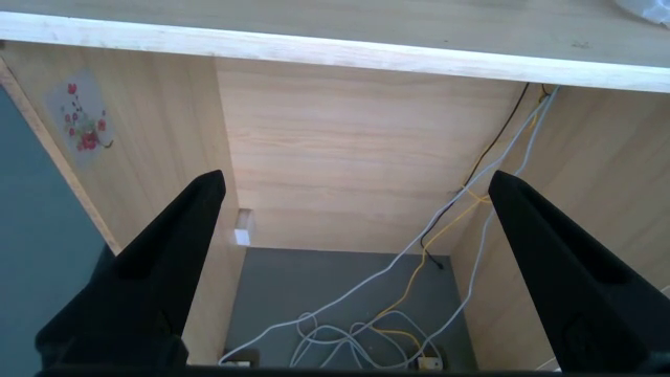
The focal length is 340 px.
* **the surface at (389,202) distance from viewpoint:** 1.01 meters
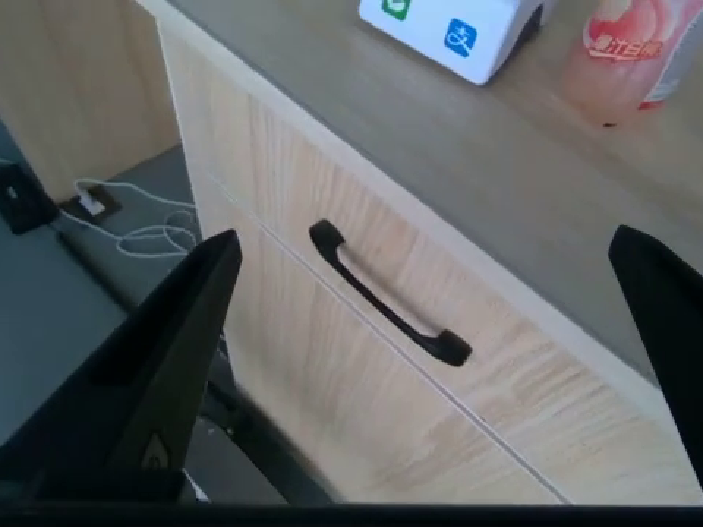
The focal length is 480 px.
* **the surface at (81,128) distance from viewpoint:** 1.27 meters
